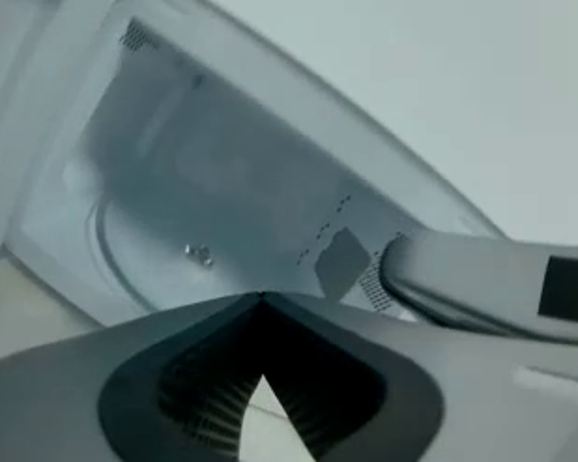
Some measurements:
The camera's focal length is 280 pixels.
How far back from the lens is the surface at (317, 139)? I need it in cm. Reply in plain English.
From where the picture was taken, the surface at (317, 139) is about 16.4 centimetres away.
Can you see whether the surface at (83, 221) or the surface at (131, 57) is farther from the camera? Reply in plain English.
Of the surface at (83, 221) and the surface at (131, 57), the more remote from the camera is the surface at (83, 221).
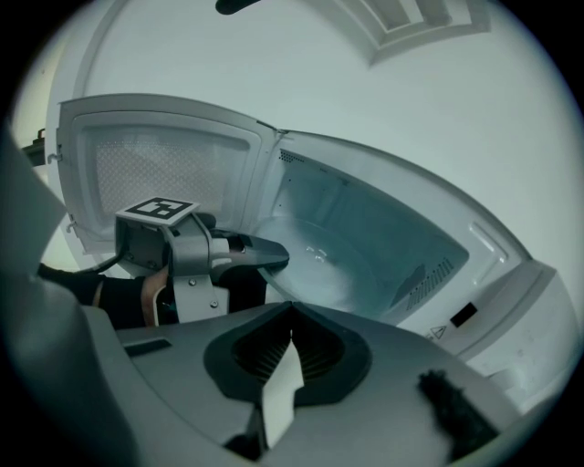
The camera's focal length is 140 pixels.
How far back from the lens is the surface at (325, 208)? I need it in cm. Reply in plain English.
From where the picture was taken, the surface at (325, 208) is about 42.2 centimetres away.
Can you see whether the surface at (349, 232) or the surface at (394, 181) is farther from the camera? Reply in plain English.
Of the surface at (349, 232) and the surface at (394, 181), the more remote from the camera is the surface at (349, 232).
